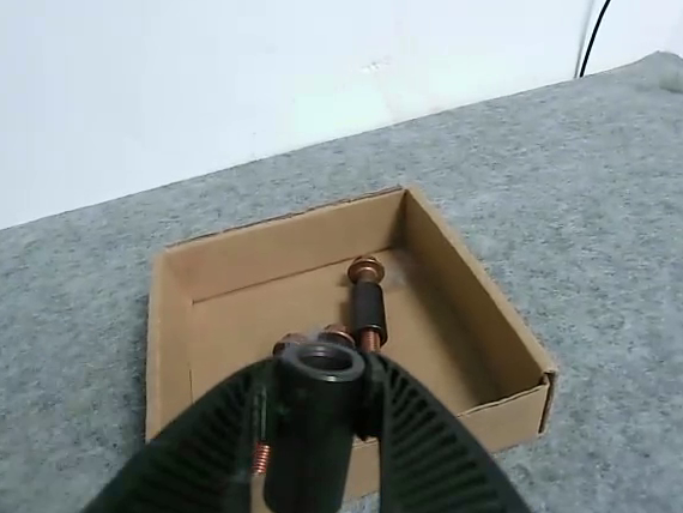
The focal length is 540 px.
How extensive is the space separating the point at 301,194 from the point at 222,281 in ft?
0.375

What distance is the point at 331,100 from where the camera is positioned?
1.494 feet

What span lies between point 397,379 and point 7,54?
0.379 meters

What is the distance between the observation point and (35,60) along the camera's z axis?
37.2 cm

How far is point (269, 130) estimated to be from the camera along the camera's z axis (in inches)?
17.78

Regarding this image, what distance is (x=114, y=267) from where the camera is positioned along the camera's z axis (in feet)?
1.183

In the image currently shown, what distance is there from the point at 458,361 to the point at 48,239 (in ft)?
1.031

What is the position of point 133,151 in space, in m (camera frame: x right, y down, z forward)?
(-0.162, -0.082, 0.425)

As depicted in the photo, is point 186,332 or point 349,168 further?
point 349,168

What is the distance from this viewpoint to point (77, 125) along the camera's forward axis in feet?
1.320

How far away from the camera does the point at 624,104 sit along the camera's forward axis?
0.446 meters

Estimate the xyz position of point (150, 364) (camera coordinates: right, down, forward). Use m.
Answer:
(-0.079, 0.045, 0.225)

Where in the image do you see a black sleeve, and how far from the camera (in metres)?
[306,439], 0.112 metres

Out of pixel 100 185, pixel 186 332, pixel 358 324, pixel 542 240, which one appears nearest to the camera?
pixel 358 324

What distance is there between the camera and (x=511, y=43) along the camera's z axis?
1.571 ft

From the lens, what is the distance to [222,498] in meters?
0.080

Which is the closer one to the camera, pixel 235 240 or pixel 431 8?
pixel 235 240

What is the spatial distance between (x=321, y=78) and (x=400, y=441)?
39.2 cm
